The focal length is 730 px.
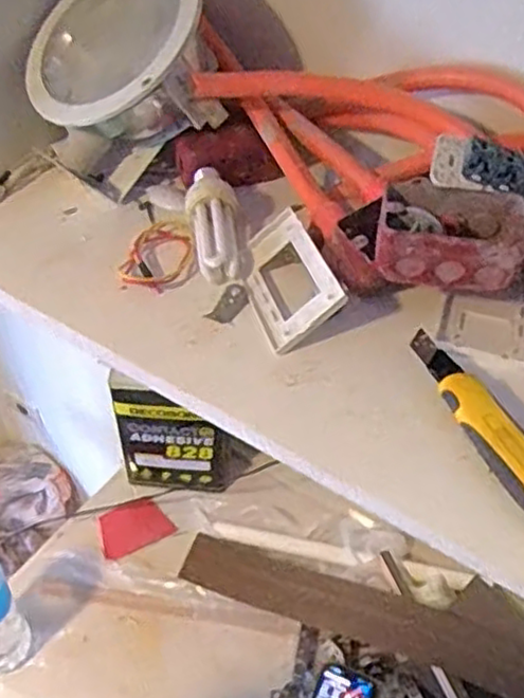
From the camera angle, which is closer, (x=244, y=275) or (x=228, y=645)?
(x=244, y=275)

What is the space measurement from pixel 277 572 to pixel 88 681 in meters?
0.29

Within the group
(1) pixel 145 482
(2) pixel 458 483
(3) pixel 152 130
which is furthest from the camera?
(1) pixel 145 482

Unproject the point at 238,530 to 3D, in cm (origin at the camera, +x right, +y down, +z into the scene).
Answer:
(-3.6, 27.3, 112.1)

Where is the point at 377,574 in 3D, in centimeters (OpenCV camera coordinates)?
(16.1, 31.5, 104.5)

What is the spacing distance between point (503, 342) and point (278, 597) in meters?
0.62

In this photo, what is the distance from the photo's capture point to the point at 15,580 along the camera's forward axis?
1.10 meters

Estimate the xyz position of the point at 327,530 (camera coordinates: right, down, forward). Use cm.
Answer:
(9.8, 27.0, 111.1)

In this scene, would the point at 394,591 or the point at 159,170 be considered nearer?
the point at 159,170

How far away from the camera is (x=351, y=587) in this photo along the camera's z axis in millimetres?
1038

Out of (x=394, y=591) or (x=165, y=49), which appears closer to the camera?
(x=165, y=49)

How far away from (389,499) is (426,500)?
2.3 cm

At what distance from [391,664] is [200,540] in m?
0.31

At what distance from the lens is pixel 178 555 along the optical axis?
108.6 centimetres

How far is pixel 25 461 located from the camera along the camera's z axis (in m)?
1.93

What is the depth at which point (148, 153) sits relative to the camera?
0.69m

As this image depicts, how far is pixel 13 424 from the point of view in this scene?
72.24 inches

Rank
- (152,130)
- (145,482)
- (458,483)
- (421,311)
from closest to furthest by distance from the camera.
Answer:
1. (458,483)
2. (421,311)
3. (152,130)
4. (145,482)

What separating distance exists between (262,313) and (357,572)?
60.1cm

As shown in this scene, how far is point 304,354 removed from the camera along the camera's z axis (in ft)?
1.81

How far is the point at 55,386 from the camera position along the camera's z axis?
1.74 metres

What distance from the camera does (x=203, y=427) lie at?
107.3 cm

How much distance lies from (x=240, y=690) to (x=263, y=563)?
0.17 metres
